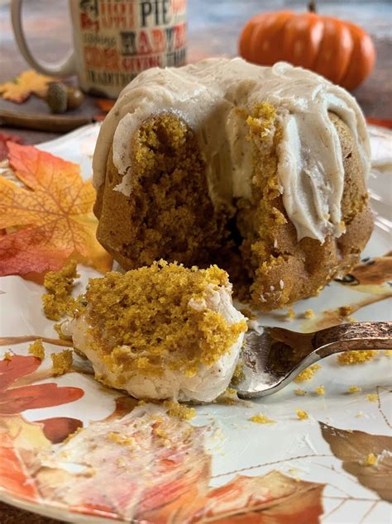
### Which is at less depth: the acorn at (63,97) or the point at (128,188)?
The point at (128,188)

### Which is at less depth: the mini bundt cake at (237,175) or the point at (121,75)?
The mini bundt cake at (237,175)

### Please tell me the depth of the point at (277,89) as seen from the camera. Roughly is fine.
37 centimetres

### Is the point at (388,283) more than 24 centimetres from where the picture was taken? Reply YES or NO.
YES

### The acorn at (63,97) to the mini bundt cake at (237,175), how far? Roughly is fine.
22 centimetres

